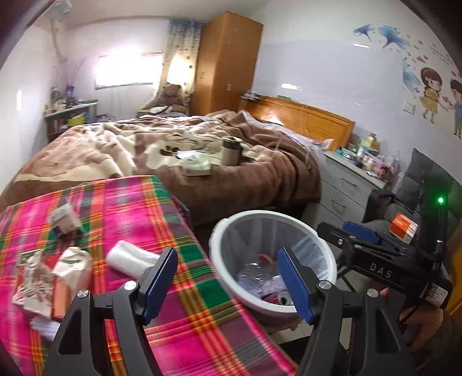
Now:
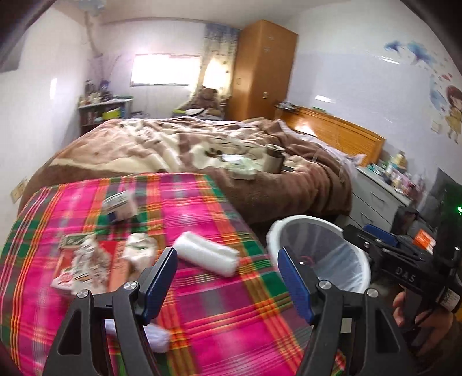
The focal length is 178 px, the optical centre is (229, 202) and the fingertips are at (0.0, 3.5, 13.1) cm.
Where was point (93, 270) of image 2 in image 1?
[37, 286]
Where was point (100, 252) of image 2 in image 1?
[43, 268]
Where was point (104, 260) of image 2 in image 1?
[48, 276]
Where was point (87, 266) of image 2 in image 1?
[31, 282]
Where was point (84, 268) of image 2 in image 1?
[29, 284]
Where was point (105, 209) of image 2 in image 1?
[50, 224]
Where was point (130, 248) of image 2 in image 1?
[63, 263]
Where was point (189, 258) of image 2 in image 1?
[121, 268]
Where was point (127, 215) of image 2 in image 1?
[69, 227]
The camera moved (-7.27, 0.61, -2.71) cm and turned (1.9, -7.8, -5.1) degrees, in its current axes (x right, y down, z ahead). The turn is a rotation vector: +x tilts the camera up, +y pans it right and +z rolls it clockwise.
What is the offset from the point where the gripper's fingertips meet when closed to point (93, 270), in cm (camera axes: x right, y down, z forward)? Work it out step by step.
Match in image 1: (37, 286)
Lens distortion: too large to triangulate
Depth by eye: about 15.5 cm
Right of the camera: about -16.4 cm
Down from the camera: about 8.1 cm
From the fingertips = (right, down, depth) - fingertips = (-16.4, 8.1, 15.5) - (0.0, 3.5, 13.1) = (-16.4, 4.6, 2.4) cm
Between the fingers? no
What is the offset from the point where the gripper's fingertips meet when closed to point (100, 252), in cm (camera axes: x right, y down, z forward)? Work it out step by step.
Match in image 1: (43, 268)
Lens distortion: too large to triangulate
Depth by eye: about 18.3 cm
Right of the camera: about -17.1 cm
Down from the camera: about 6.6 cm
From the fingertips = (right, down, depth) - fingertips = (-17.1, 6.6, 18.3) - (0.0, 3.5, 13.1) = (-17.1, 3.1, 5.2) cm
Between the fingers? no
